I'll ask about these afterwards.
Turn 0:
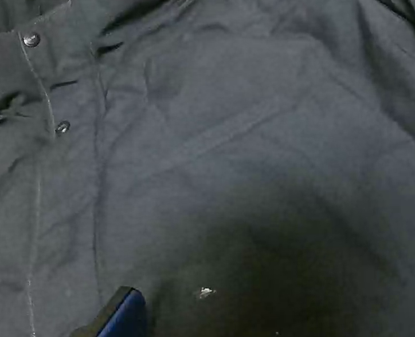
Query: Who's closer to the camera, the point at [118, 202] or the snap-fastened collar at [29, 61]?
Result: The point at [118, 202]
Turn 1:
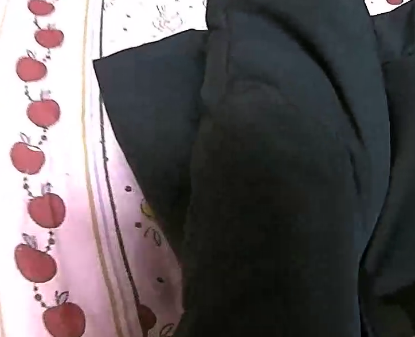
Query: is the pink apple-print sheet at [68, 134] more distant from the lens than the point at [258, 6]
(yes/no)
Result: Yes
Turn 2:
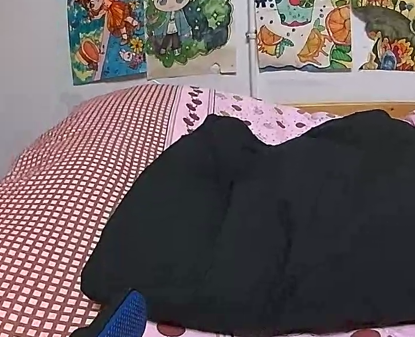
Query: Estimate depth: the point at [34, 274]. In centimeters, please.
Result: About 25.4 centimeters
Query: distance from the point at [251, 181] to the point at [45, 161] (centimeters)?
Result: About 29.7 centimeters
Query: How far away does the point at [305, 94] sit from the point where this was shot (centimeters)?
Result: About 94.3 centimeters
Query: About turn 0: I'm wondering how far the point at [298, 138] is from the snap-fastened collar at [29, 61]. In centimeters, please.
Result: About 25.7 centimeters
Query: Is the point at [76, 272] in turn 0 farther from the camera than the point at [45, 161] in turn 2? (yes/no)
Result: No
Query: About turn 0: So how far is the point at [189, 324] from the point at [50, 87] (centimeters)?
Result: About 24.9 centimeters
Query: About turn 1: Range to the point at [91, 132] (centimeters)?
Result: About 16.2 centimeters
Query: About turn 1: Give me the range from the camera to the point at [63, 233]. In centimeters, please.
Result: About 13.6 centimeters
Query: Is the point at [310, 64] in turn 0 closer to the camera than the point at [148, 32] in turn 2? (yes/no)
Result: Yes
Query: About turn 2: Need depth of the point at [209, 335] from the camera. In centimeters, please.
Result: About 21.8 centimeters
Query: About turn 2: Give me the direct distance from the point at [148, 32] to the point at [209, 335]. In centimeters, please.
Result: About 88.8 centimeters
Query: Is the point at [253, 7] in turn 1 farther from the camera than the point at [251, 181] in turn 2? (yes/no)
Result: No
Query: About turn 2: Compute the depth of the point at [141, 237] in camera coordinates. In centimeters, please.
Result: About 23.6 centimeters
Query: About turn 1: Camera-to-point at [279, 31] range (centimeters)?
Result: About 12.1 centimeters
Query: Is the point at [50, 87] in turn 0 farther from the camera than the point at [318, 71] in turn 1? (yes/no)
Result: Yes
